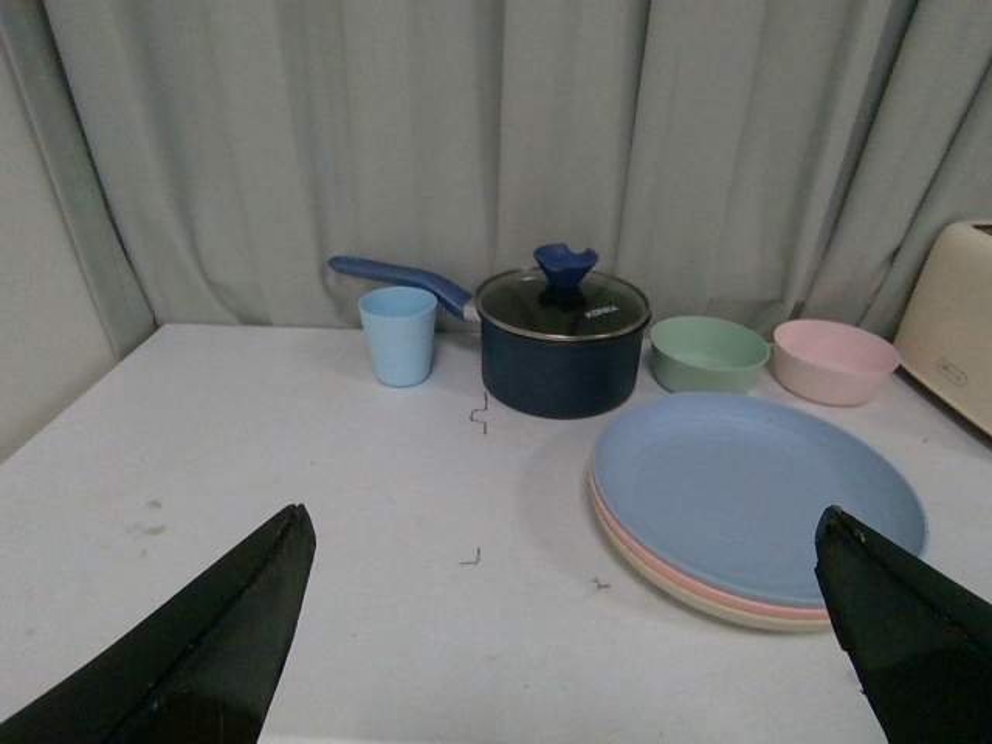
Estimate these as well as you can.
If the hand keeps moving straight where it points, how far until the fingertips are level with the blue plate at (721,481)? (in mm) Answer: Approximately 307 mm
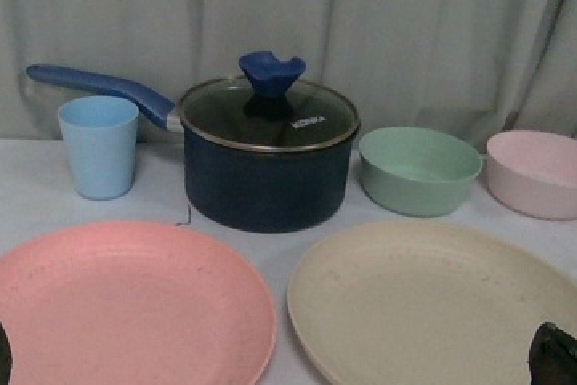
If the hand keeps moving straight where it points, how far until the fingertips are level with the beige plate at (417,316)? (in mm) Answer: Approximately 292 mm
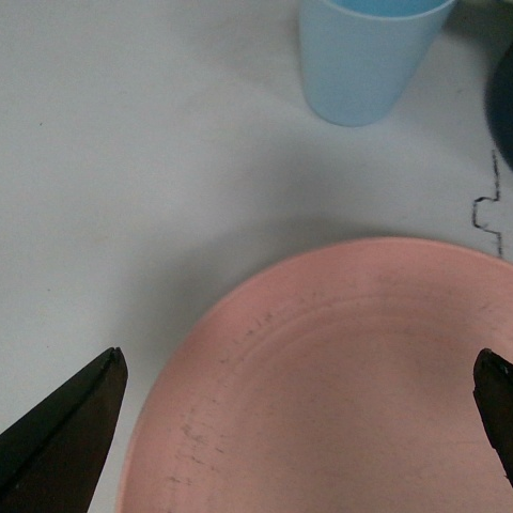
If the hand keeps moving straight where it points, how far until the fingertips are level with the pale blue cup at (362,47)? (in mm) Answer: Approximately 135 mm
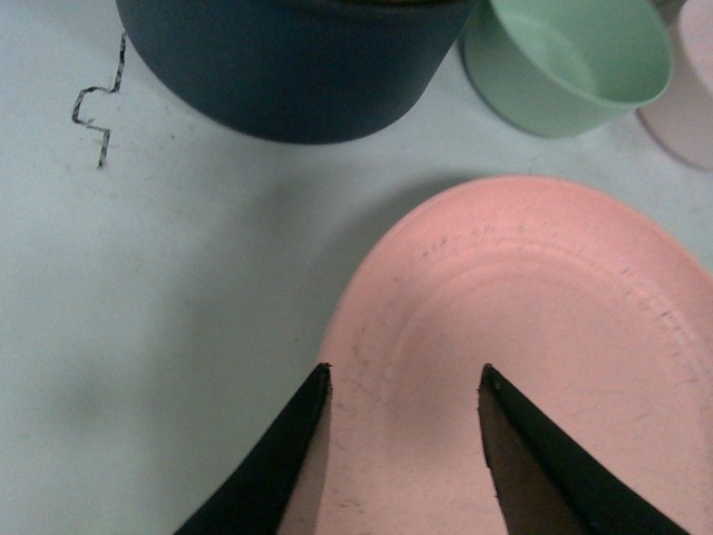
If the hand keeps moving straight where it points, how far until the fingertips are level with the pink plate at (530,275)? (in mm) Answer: Approximately 105 mm
